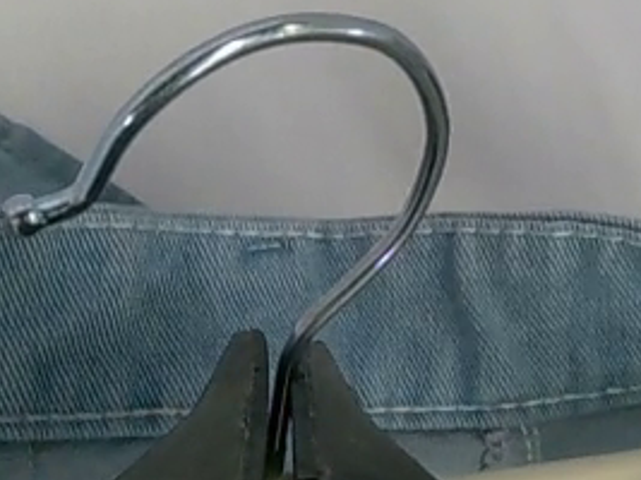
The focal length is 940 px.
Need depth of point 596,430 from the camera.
8 in.
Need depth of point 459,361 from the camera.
8 in.
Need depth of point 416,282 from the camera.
8 in.
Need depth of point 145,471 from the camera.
4 in.
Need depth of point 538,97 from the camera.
19 in.
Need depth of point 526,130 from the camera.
19 in.
